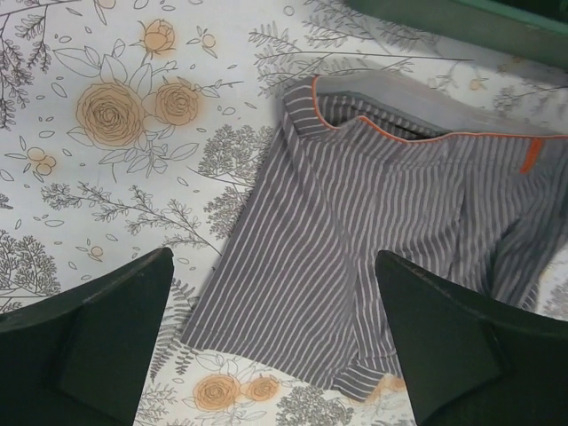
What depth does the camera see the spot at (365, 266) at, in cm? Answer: 29.5
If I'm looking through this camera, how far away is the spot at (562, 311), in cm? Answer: 37.6
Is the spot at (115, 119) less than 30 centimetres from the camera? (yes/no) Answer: yes
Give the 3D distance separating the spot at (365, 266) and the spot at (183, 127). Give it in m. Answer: 0.183
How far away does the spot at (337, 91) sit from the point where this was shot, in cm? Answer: 24.1
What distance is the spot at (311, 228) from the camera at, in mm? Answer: 273
